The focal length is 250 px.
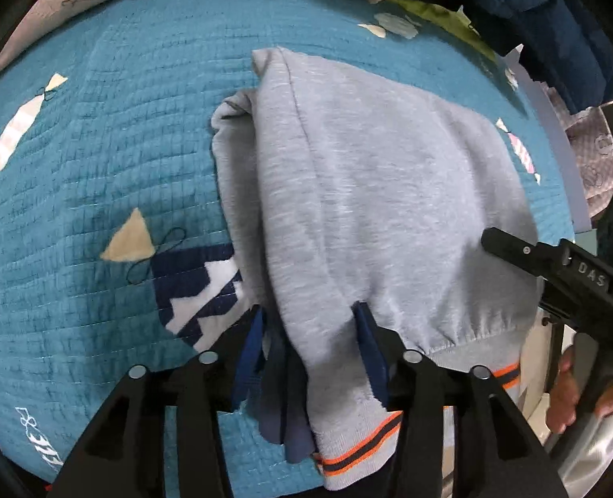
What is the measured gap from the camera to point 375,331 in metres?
0.092

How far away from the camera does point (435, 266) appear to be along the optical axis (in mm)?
140

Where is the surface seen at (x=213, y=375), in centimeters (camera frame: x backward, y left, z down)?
(-6.7, 3.0, 4.1)

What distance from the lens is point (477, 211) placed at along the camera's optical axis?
161 mm

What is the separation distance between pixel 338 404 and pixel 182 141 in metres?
0.189

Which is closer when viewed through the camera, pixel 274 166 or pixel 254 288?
pixel 274 166

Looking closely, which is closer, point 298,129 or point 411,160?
point 298,129

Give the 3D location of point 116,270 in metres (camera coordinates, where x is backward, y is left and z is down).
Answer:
(-0.120, 0.121, 0.014)

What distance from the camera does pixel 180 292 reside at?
131 millimetres

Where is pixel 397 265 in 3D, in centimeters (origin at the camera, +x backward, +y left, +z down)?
(-12.9, -5.1, 0.9)

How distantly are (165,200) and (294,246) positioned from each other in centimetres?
9.5

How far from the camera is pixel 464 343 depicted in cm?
14.3

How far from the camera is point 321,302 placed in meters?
0.106

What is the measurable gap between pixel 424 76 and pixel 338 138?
0.241 m

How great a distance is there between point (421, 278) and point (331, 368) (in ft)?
0.251

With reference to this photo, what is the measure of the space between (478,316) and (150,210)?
0.242 m

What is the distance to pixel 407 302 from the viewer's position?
0.132 m

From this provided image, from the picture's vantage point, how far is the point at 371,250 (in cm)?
12.4

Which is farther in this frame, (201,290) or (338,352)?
(201,290)

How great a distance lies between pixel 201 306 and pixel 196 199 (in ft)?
0.217

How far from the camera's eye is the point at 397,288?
0.423 ft
